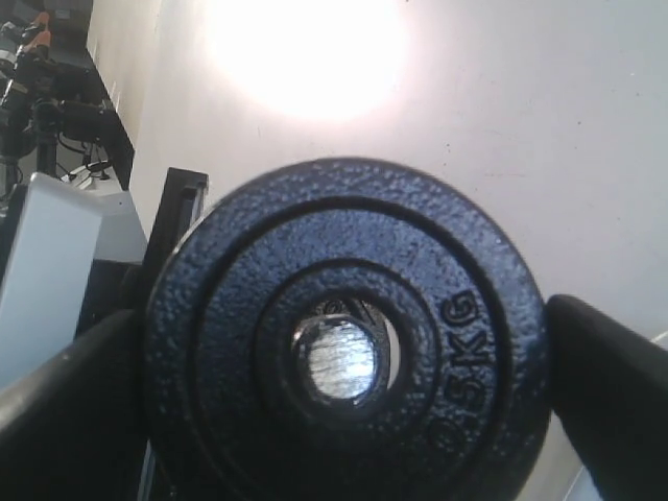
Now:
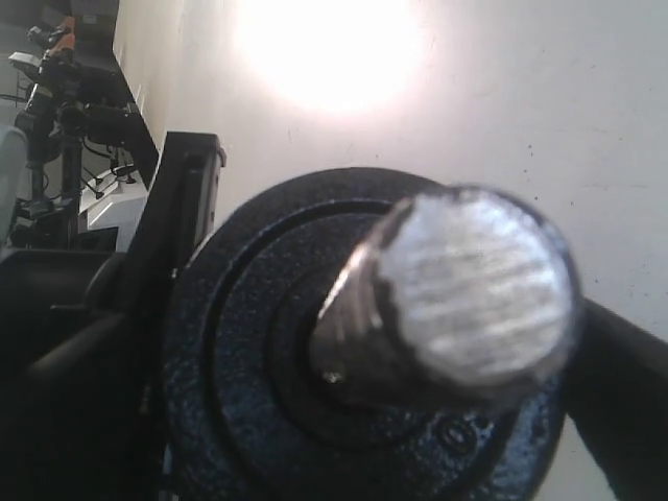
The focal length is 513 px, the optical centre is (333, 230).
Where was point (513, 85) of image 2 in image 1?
[437, 93]
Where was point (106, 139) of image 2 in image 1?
[81, 135]
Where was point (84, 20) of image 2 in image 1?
[56, 15]
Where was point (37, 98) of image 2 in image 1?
[12, 94]
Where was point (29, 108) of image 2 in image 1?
[4, 103]
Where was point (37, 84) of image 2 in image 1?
[11, 79]
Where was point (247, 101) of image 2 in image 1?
[220, 101]
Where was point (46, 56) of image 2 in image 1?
[21, 52]
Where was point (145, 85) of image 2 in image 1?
[120, 82]
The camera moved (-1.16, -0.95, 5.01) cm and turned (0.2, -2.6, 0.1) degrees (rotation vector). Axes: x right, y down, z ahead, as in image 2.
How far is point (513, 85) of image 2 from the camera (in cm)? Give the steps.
Match in image 1: (437, 93)
Lens distortion: small
With the camera's turn undone = (437, 93) rotated by (-0.2, 2.6, -0.1) degrees = (461, 93)
Shift in x = 461 - 513 = -52 px
Pixels from centre = 461 - 333 = 128 px
Depth = (focal length * move right - pixels from centre * move ahead) / shift = (513 * (-1.16) - 128 * 5.01) / (-52) = (-595.08 - 641.28) / (-52) = -1236.36 / (-52) = 23.8 cm
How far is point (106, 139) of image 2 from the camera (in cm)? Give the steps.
Match in image 1: (81, 135)
Lens distortion: small
With the camera's turn undone = (81, 135) rotated by (-0.2, 2.6, -0.1) degrees = (109, 139)
Shift in x = 109 - 106 = 3 px, too small to triangulate
Estimated depth ~ 142.2 cm
